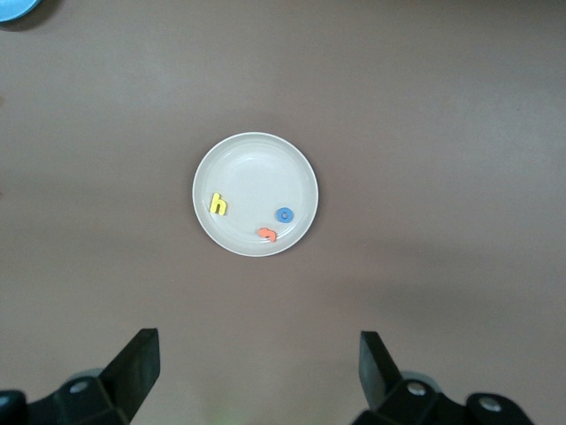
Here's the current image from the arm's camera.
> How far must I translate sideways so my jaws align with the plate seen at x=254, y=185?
left: 36mm
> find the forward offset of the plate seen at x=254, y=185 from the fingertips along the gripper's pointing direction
approximately 404mm
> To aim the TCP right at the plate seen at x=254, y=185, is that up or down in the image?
up
